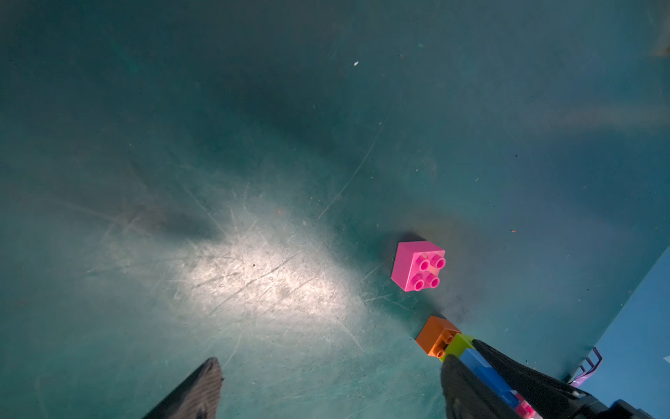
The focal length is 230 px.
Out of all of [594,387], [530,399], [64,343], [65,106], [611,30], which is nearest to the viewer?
[65,106]

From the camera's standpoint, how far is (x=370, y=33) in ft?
0.41

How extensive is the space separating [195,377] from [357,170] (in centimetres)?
12.5

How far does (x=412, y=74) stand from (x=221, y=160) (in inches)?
4.79

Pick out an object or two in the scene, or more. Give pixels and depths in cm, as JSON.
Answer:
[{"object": "loose pink brick", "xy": [419, 266], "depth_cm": 17.5}, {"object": "lime green brick", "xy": [458, 345], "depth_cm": 21.9}]

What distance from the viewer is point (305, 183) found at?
0.14m

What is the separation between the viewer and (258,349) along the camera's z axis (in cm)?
17.0

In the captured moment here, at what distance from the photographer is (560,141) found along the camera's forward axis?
222 millimetres

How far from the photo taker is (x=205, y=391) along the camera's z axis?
0.08 metres

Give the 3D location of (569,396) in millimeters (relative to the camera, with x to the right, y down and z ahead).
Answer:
(164, 114, 161)

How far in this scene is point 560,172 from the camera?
23.9 centimetres

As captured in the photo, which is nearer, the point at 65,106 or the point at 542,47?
the point at 65,106

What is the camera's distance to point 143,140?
4.15 inches

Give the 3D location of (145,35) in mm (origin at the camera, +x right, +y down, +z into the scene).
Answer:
(-75, -70, 94)

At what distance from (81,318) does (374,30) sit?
20.9 cm

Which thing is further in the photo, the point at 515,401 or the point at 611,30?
the point at 611,30

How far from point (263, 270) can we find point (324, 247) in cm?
4.2

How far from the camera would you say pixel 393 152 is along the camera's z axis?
0.16 meters
